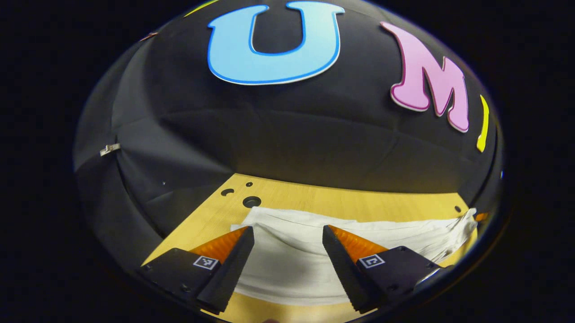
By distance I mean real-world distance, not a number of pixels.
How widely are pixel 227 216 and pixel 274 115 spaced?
31.3 cm

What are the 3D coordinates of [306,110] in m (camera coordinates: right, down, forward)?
(0.040, -0.126, 0.279)

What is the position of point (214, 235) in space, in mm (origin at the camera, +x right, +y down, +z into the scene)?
(-171, 193, 268)

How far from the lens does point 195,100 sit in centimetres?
29.4

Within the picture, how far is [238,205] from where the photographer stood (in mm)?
384

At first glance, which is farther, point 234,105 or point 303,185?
point 303,185

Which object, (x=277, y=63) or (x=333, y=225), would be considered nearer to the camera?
(x=277, y=63)

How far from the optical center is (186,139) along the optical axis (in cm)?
40.7

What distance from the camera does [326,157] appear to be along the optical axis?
1.195 feet

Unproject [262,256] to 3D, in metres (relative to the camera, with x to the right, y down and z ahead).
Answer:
(-0.050, 0.211, 0.228)

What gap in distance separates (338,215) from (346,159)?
6.78 inches

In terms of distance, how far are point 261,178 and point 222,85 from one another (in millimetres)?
377

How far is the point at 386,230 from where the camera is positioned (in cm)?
26.1

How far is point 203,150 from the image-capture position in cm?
44.1

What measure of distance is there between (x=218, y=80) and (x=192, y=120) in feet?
0.556

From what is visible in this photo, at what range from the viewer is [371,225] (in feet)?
0.941

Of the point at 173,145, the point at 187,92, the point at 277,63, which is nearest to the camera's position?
the point at 277,63

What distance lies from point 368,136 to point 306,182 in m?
0.259

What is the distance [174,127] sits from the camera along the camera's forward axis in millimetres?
370

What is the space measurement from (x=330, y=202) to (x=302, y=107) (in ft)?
0.997

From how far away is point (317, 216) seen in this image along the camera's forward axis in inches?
13.16

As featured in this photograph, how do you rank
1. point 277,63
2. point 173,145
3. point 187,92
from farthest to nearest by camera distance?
point 173,145 > point 187,92 > point 277,63

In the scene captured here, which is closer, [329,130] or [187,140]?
[329,130]
